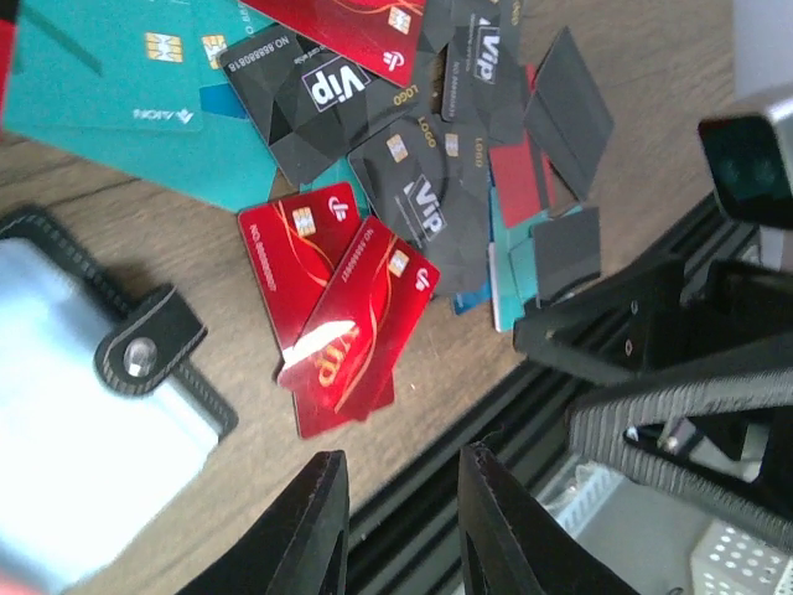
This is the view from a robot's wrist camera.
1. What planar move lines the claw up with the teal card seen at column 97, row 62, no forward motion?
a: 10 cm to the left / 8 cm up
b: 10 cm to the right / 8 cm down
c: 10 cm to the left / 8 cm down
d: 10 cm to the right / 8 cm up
a
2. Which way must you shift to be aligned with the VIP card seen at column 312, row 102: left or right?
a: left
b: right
a
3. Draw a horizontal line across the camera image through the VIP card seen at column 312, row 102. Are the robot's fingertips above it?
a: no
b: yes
a
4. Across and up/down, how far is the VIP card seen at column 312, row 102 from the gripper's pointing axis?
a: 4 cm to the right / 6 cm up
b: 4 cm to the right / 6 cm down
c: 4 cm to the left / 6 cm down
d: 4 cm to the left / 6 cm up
d
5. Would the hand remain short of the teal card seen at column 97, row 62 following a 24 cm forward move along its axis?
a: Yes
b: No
b
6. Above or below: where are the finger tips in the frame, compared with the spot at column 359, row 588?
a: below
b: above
b
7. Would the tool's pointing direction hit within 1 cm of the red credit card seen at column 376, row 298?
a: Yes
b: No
b
